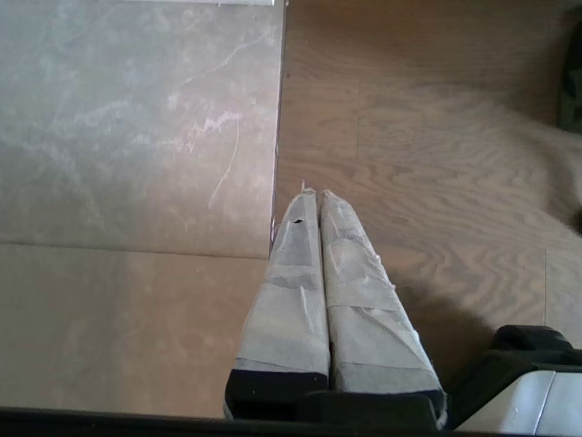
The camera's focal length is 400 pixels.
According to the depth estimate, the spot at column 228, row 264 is 25 in from the camera.
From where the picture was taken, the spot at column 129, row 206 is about 25 in away.
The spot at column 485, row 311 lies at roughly 25 in from the camera.
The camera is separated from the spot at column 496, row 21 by 26 in.
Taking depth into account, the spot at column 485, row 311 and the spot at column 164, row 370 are 21 in apart.
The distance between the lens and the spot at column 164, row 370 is 24 in.
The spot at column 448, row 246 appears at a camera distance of 25 in.
